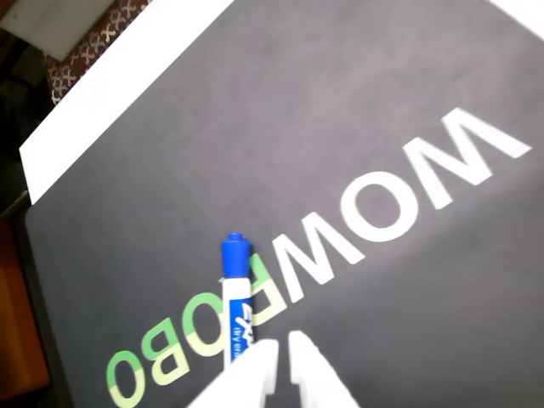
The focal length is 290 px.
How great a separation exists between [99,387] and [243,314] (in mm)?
149

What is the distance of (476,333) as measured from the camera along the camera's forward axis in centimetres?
14.1

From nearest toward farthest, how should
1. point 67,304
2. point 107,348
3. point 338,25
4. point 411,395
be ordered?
1. point 411,395
2. point 338,25
3. point 107,348
4. point 67,304

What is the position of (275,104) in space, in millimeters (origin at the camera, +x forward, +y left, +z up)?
(201, -4, 71)

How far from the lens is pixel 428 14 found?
0.560 ft

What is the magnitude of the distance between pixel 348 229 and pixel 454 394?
93mm

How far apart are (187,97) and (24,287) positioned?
1.48 metres

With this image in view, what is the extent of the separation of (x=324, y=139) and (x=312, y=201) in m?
0.04

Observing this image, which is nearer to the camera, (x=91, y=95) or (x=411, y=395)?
(x=411, y=395)

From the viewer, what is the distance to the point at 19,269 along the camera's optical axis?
1.28 m

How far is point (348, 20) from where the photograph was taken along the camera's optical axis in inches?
7.46

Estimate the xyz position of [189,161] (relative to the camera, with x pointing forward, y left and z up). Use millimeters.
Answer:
(223, 61, 36)

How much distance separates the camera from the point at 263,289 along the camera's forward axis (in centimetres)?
18.6

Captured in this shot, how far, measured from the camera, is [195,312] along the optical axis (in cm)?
20.3

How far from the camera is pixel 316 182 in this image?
7.17 inches

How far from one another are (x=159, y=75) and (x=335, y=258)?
0.677 ft

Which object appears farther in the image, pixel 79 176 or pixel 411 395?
pixel 79 176

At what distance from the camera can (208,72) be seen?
0.748 ft

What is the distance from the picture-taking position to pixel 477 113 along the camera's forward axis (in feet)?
0.51

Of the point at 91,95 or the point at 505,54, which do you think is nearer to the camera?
the point at 505,54

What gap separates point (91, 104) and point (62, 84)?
403 millimetres

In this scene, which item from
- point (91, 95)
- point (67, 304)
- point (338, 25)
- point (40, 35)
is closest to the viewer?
point (338, 25)

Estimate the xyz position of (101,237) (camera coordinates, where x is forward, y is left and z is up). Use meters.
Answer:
(0.248, 0.141, -0.025)
